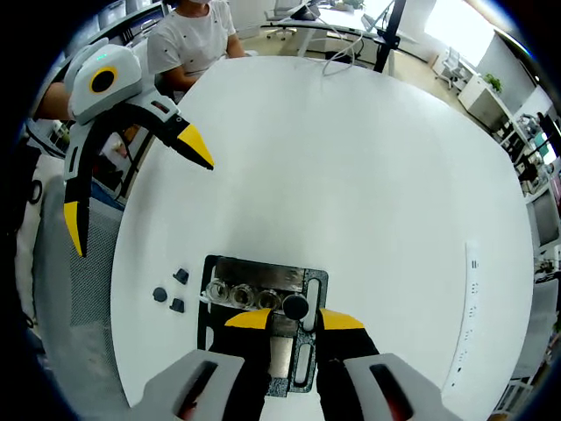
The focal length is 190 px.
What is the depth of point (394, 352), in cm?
16.5
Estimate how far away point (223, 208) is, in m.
0.218
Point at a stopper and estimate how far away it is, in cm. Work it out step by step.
Position in the image: (295, 307)
Opposite edges: (282, 307), (308, 307)
Apparent size = 308 - 282 = 26 px
Physical size: about 1.9 cm
Distance from the camera = focal length * physical size / apparent size = 190 * 1.9 / 26 = 13.9 cm
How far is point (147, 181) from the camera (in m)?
0.231
